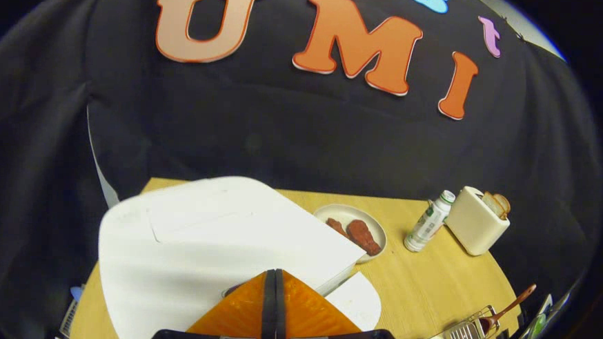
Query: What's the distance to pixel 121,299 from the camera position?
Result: 106 mm
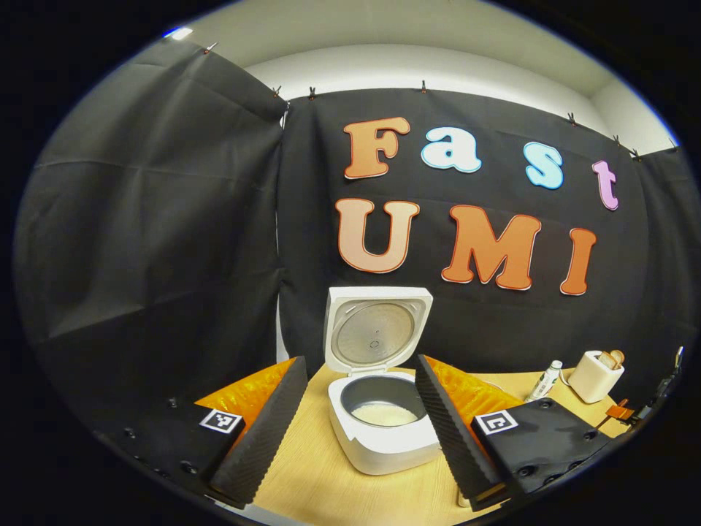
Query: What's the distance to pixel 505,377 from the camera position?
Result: 643 mm
